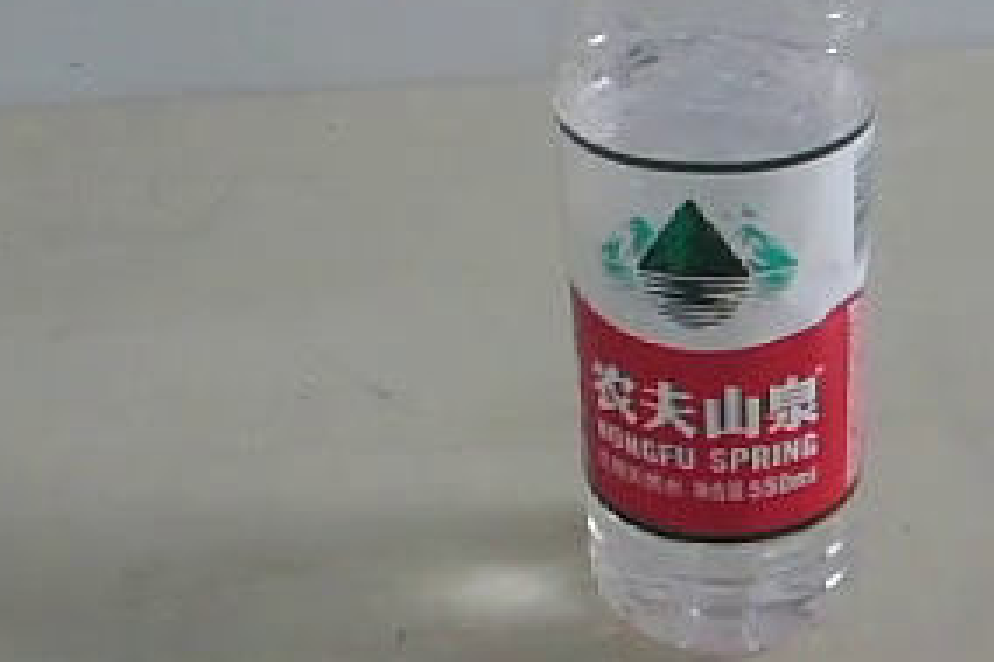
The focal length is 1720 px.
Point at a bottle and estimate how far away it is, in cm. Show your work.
Pixel: (712, 82)
Endpoints: (565, 162), (869, 162)
Size in pixels = 869 - 565 = 304 px
Physical size ≈ 6.0 cm
Distance = focal length * physical size / size in pixels = 1720 * 6.0 / 304 = 33.9 cm
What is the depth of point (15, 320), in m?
0.532
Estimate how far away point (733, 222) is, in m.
0.328
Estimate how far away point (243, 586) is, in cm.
42.0
